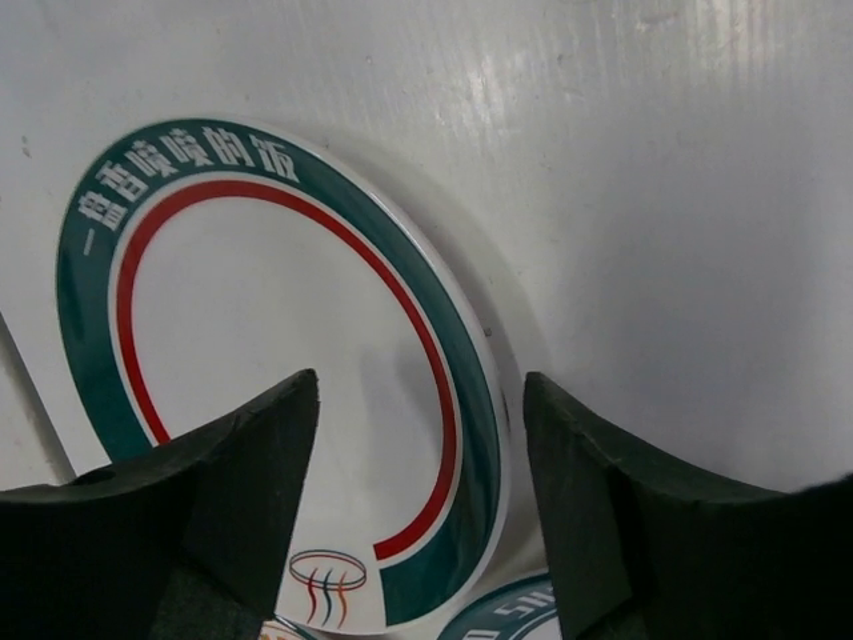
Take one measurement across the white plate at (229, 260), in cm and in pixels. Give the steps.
Actual span ≈ 19.4 cm
Opposite edges: (84, 177), (491, 552)
Span in pixels = √((491 - 84)² + (552 - 177)²) = 553 px
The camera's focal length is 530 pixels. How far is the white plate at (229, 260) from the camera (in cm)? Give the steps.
Distance from the camera = focal length × actual span / span in pixels = 530 × 19.4 / 553 = 18.6 cm
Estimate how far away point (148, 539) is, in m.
0.065
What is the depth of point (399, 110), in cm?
15.4
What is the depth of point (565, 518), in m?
0.100
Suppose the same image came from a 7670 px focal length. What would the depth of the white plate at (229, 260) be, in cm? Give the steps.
Distance from the camera = focal length × actual span / span in pixels = 7670 × 19.4 / 553 = 269.1 cm
